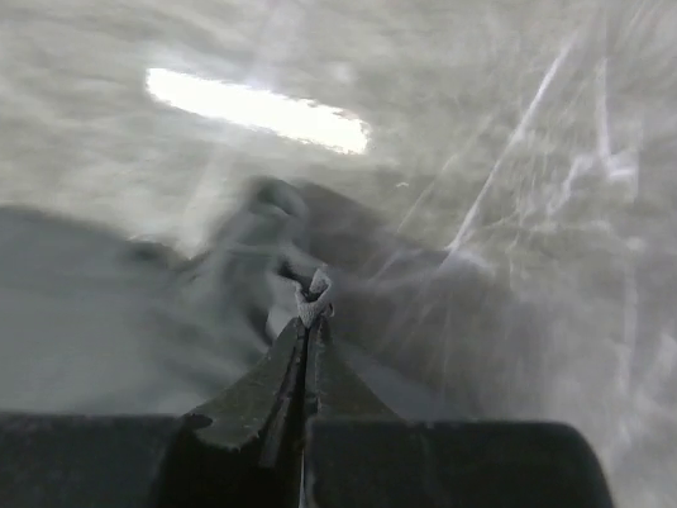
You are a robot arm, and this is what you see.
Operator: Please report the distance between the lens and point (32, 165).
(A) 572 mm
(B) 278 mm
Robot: (B)
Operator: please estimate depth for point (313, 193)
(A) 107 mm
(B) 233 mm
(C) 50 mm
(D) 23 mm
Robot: (B)
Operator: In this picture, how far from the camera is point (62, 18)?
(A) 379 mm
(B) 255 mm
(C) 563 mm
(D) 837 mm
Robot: (B)
